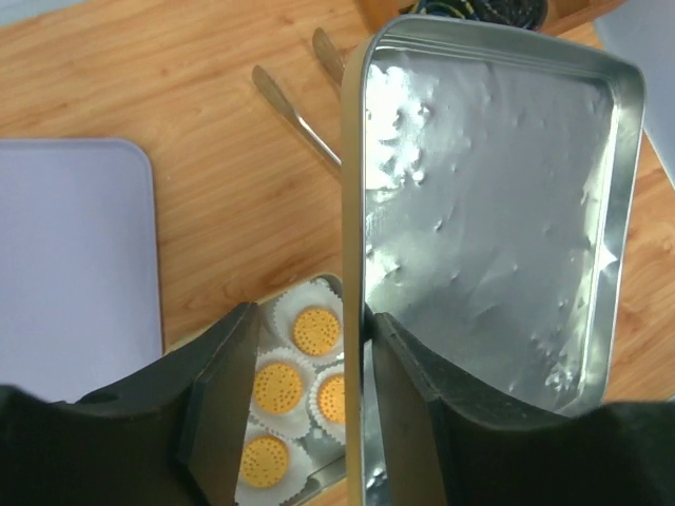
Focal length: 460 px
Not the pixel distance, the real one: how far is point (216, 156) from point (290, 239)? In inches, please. 4.6in.
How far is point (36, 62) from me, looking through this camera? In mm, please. 432mm.
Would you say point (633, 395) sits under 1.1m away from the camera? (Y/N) Y.
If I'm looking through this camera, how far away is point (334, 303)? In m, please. 0.465m.
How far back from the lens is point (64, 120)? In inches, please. 17.1in.
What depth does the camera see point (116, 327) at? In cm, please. 42.2cm.
